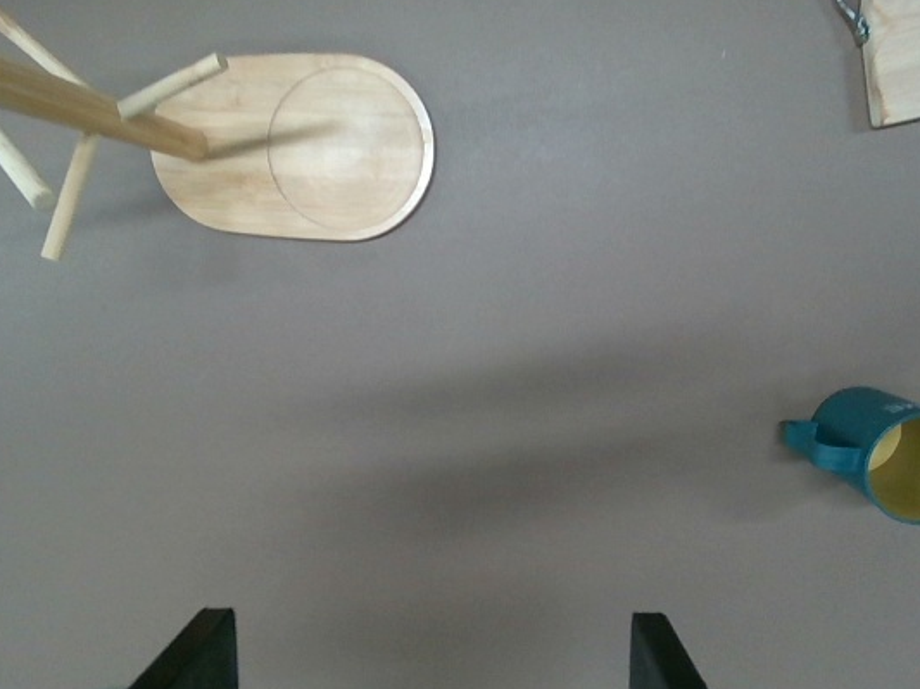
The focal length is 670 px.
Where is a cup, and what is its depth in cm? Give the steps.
Position in the image: (908, 455)
Edge pixels: (860, 489), (916, 404)
Size in the image = √((916 − 860)² + (489 − 404)²) = 102 px
Real size ≈ 7.1 cm
Depth = focal length × real size / size in the image = 670 × 7.1 / 102 = 46.6 cm
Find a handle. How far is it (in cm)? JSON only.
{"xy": [801, 434], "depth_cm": 51.2}
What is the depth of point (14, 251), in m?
0.537
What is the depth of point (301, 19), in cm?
49.6
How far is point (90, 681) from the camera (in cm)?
60.9
